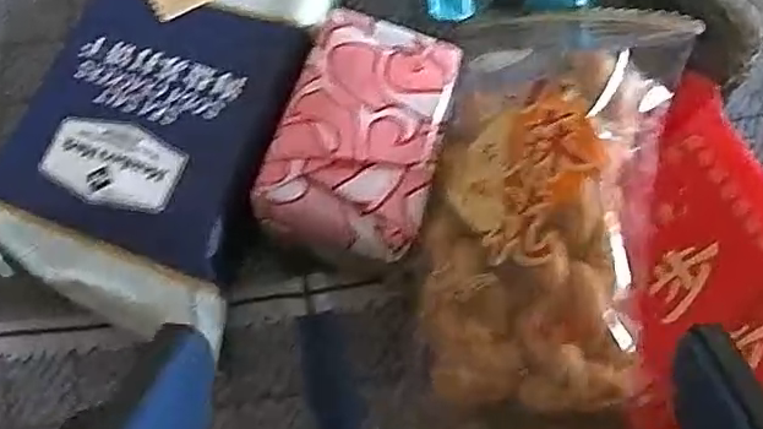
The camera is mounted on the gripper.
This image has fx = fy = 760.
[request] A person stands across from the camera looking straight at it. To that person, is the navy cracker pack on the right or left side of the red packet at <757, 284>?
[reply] Right.
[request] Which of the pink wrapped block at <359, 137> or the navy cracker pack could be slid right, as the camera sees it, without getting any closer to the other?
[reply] The pink wrapped block.
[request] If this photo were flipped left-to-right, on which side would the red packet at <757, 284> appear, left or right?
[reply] Left.
